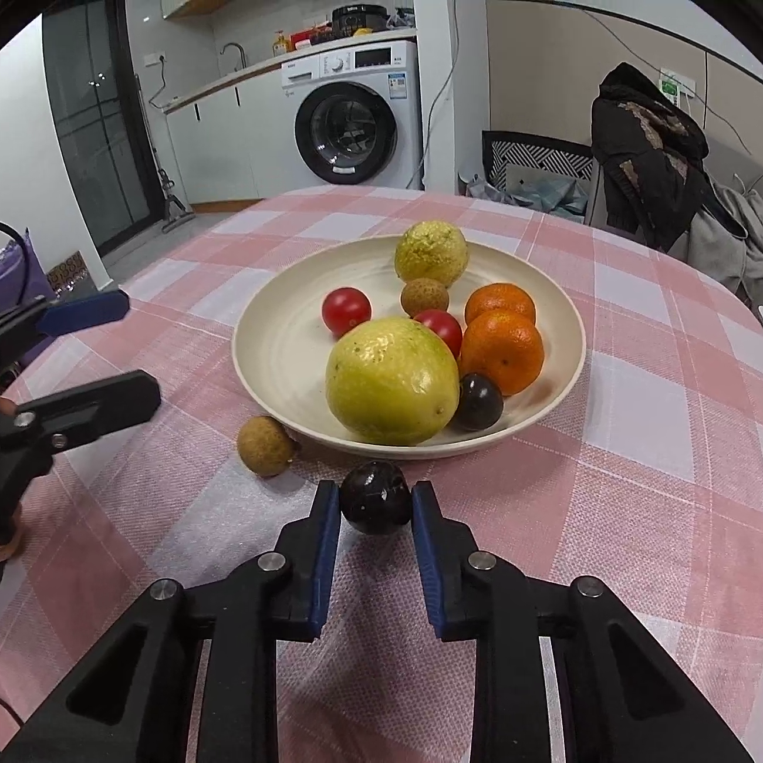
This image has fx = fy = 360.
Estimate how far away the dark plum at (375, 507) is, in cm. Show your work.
Actual span ≈ 2.6 cm
Edge pixels: (374, 462), (376, 534)
Span in the image = √((376 - 374)² + (534 - 462)²) = 72 px
Distance = focal length × actual span / span in the image = 360 × 2.6 / 72 = 13.0 cm
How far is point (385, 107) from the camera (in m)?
1.036
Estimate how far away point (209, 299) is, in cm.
28.3
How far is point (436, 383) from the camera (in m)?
0.132
